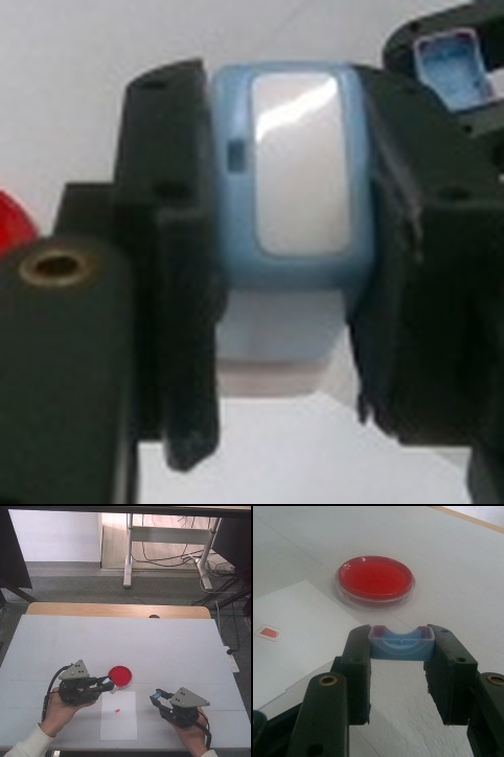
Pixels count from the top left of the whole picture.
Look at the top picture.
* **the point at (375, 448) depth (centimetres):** 24
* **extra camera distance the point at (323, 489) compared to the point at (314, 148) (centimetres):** 13
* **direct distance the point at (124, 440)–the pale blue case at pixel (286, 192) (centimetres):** 4
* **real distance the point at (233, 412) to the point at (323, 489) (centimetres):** 3
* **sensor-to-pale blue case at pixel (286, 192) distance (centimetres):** 10
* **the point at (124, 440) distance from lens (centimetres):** 6
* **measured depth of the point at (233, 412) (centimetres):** 23
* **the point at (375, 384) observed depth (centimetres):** 10
